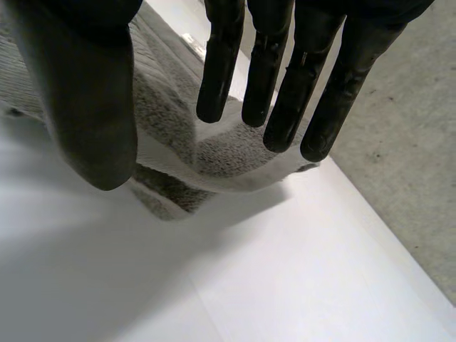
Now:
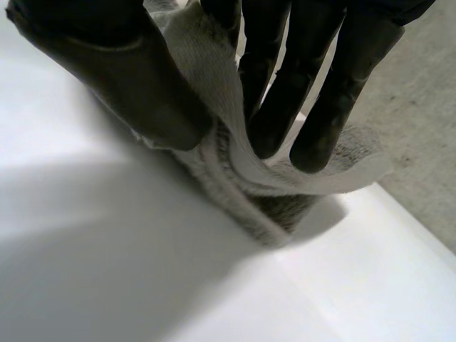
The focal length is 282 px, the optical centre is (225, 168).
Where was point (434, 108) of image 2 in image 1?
[410, 106]
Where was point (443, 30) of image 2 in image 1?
[430, 26]
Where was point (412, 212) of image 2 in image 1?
[375, 209]
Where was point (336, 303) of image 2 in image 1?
[222, 282]
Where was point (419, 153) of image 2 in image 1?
[390, 151]
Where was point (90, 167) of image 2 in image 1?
out of view
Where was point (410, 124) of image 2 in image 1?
[386, 120]
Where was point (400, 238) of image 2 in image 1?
[345, 231]
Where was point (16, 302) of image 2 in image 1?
out of view
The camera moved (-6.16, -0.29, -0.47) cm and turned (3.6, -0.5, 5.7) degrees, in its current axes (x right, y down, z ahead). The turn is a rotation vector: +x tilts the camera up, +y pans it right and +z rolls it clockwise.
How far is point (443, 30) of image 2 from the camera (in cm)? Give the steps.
Same point in image 1: (430, 26)
Lens distortion: small
With the camera's turn undone = (430, 26) rotated by (-3.6, 0.5, -5.7) degrees = (413, 28)
Disparity in x = 413 − 443 = -30 px
Pixels from centre = 413 − 225 = 188 px
Depth = (focal length × move right − pixels from centre × move ahead) / disparity = (282 × (-6.16) − 188 × (-0.47)) / (-30) = (-1737.12 − (-88.36)) / (-30) = -1648.76 / (-30) = 55.0 cm
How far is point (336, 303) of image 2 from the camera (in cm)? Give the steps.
Same point in image 1: (222, 282)
Lens distortion: small
With the camera's turn undone = (222, 282) rotated by (-3.6, 0.5, -5.7) degrees = (237, 303)
Disparity in x = 237 − 336 = -99 px
Pixels from centre = 237 − 225 = 12 px
Depth = (focal length × move right − pixels from centre × move ahead) / disparity = (282 × (-6.16) − 12 × (-0.47)) / (-99) = (-1737.12 − (-5.64)) / (-99) = -1731.48 / (-99) = 17.5 cm
